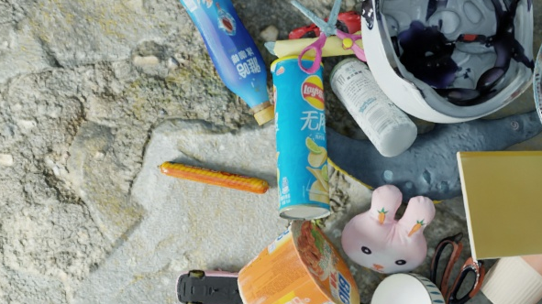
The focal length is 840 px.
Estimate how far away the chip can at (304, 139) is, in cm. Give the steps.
Edges: (295, 57), (304, 219)
True size across the line of sight ~ 21.6 cm
Apparent size = sqrt((304 - 295)**2 + (219 - 57)**2) = 162 px
Distance from the camera = focal length * true size / apparent size = 840 * 21.6 / 162 = 112.0 cm
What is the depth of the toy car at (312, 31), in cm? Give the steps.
Edges: (289, 31), (360, 29)
True size across the line of sight ~ 9.8 cm
Apparent size = sqrt((360 - 289)**2 + (31 - 29)**2) = 71 px
Distance from the camera = focal length * true size / apparent size = 840 * 9.8 / 71 = 115.9 cm
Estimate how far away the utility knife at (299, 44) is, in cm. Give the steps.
Edges: (267, 49), (363, 42)
True size across the line of sight ~ 12.9 cm
Apparent size = sqrt((363 - 267)**2 + (49 - 42)**2) = 96 px
Distance from the camera = focal length * true size / apparent size = 840 * 12.9 / 96 = 112.9 cm
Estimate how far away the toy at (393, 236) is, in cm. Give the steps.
Edges: (343, 227), (426, 257)
True size across the line of sight ~ 12.1 cm
Apparent size = sqrt((426 - 343)**2 + (257 - 227)**2) = 88 px
Distance from the camera = focal length * true size / apparent size = 840 * 12.1 / 88 = 115.5 cm
